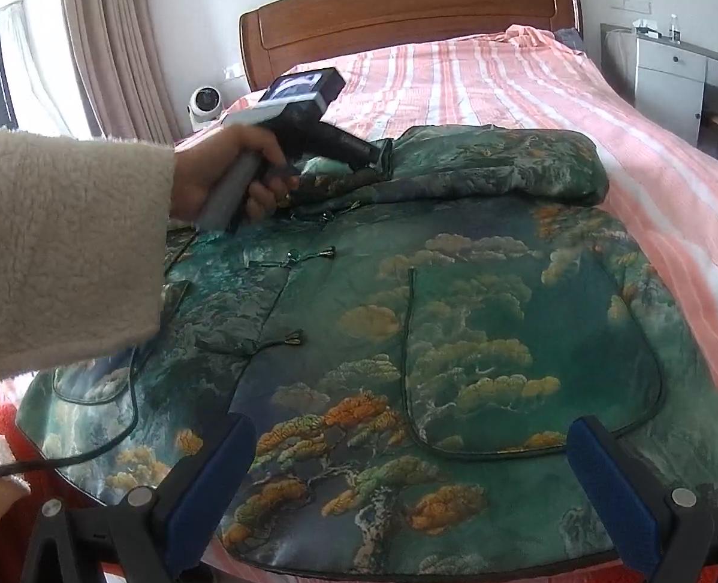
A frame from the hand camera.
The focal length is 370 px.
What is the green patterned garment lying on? The garment is lying on the bed.
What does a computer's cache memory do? Cache memory keeps frequently used data close to the processor so it can be reached quickly.
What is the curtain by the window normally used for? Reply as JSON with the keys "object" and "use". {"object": "curtain", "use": "blocking light and giving privacy at a window"}
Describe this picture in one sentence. A person in a fluffy cream sleeve holds a dark corded handheld device over a green patterned jacket spread out on a bed with pink striped covers.
Report the depth value at the large green jacket seen at (465,318). Measure in centimetres. 20.8 cm
I'd like the distance from the camera to the spot at (457,351). Measure in centimetres. 19.2 cm
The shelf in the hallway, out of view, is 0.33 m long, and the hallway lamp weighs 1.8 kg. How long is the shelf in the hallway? The shelf in the hallway is 0.33 m long.
